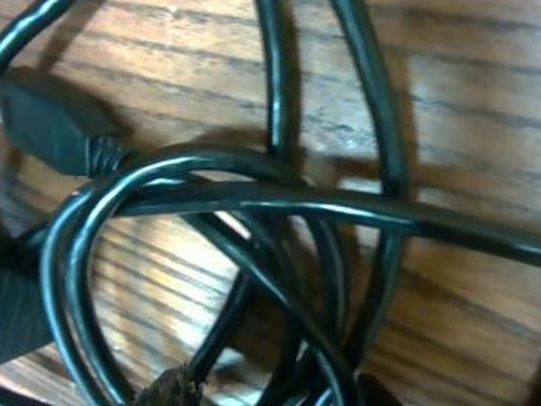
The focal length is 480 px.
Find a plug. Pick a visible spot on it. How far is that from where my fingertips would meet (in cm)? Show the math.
Where the fingertips would meet: pixel (279, 396), depth ≈ 9.5 cm
Plug: pixel (59, 127), depth ≈ 9.3 cm
Ahead = object depth - fingertip depth = 9.3 - 9.5 = -0.2 cm
Right of the fingertips ≈ -4.3 cm
Down from the fingertips ≈ -5.3 cm
Distance = sqrt(ahead^2 + right^2 + down^2) = sqrt((-0.2)^2 + (-4.3)^2 + (-5.3)^2) = 6.8 cm
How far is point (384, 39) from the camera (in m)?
0.08
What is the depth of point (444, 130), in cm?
8.2
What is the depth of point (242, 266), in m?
0.09
